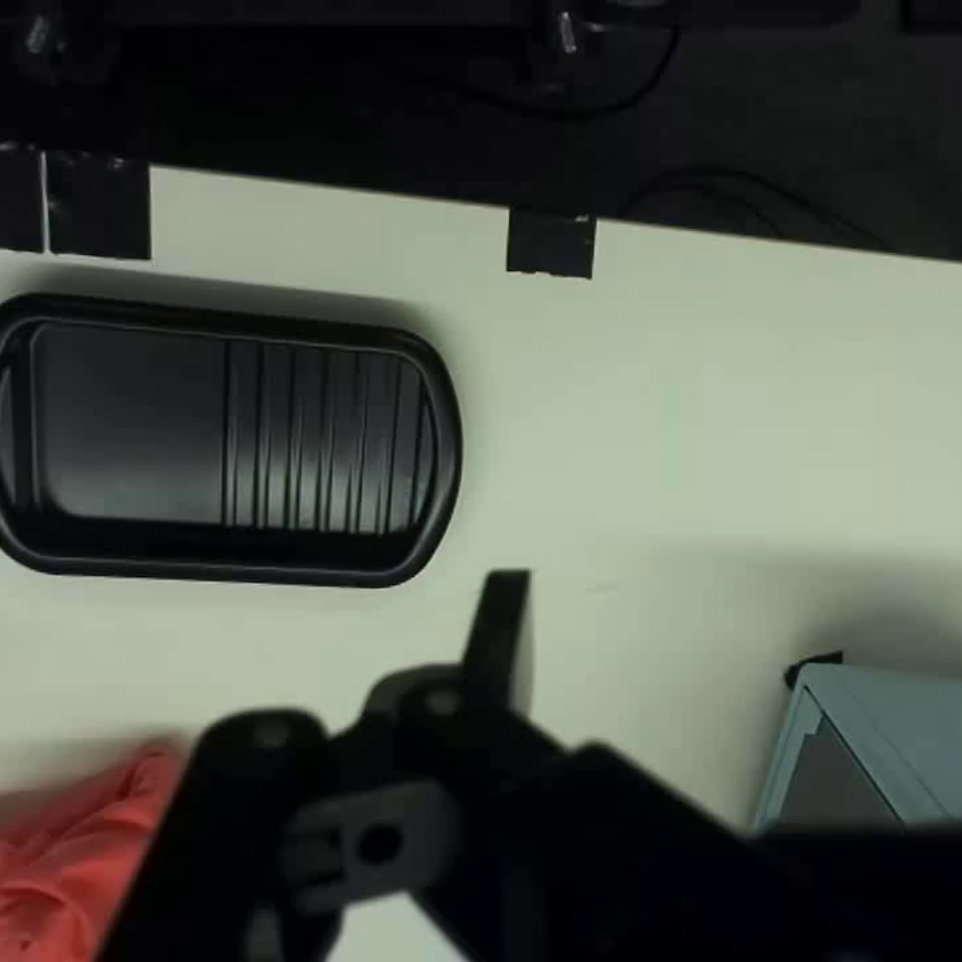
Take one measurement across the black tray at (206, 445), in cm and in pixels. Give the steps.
Real span ≈ 14.9 cm
Edges: (200, 578), (218, 313)
Span in pixels = √((218 - 200)² + (578 - 313)²) = 266 px
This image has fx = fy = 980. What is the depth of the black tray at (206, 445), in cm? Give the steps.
Depth = focal length · real span / span in pixels = 980 · 14.9 / 266 = 54.9 cm
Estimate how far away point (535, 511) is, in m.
0.605
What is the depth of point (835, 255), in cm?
58.5
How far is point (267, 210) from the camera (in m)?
0.525
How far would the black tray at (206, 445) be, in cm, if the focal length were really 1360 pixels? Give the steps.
Depth = focal length · real span / span in pixels = 1360 · 14.9 / 266 = 76.2 cm
